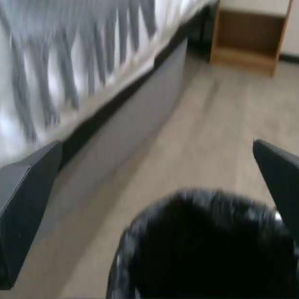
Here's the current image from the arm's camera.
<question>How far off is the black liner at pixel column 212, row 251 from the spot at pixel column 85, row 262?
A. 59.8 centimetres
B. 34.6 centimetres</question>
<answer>B.</answer>
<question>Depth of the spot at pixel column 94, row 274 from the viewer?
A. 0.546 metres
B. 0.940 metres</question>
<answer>A.</answer>
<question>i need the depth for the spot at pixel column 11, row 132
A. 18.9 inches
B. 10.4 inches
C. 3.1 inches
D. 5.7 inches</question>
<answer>B.</answer>
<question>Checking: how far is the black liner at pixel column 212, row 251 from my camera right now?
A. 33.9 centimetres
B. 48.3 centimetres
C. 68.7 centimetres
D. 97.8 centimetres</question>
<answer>A.</answer>
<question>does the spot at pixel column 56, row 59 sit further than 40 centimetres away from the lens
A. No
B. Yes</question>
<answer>A.</answer>
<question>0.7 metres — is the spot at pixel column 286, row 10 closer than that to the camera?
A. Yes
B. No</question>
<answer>B.</answer>
